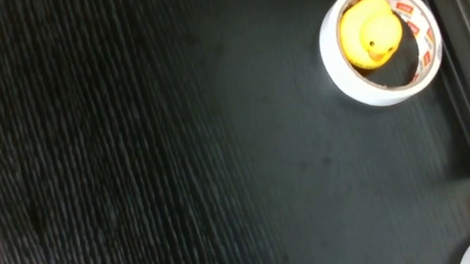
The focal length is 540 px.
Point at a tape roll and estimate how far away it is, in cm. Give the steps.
Location: (403, 2)
Opposite edges: (337, 0), (424, 88)
Size in the image = √((424 − 337)² + (88 − 0)²) = 124 px
Actual size ≈ 9.1 cm
Depth = focal length × actual size / size in the image = 540 × 9.1 / 124 = 39.6 cm
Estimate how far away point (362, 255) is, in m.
0.39
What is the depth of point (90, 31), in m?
0.36
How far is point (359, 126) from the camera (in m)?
0.41
